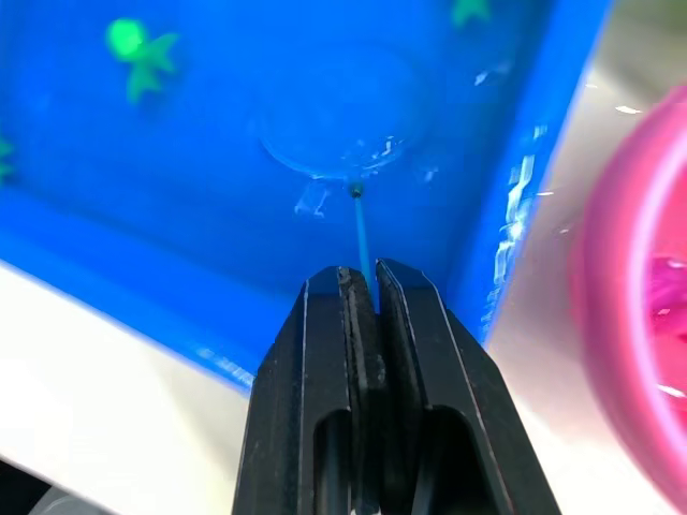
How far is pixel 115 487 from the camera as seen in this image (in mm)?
206

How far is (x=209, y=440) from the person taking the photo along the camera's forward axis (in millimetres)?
193

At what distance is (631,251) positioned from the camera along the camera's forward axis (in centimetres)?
8.5

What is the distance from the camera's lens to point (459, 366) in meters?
0.061

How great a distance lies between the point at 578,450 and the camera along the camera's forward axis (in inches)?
5.96

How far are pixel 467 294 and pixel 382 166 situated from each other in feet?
0.247

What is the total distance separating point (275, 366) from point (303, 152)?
117mm

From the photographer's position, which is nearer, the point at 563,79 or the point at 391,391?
the point at 391,391

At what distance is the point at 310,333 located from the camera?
0.065 metres

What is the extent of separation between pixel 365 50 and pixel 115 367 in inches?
7.42

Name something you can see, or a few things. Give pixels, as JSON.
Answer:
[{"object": "net", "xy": [341, 145]}]

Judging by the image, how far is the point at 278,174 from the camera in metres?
0.166

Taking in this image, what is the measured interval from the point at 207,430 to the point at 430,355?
16.6 cm

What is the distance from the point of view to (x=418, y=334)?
64mm

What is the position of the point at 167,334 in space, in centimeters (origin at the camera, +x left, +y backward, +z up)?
(4.8, -11.4, -2.2)

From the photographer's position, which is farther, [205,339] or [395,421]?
[205,339]

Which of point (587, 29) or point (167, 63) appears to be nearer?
point (587, 29)

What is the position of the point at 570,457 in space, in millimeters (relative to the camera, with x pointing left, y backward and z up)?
(-83, -152, -75)
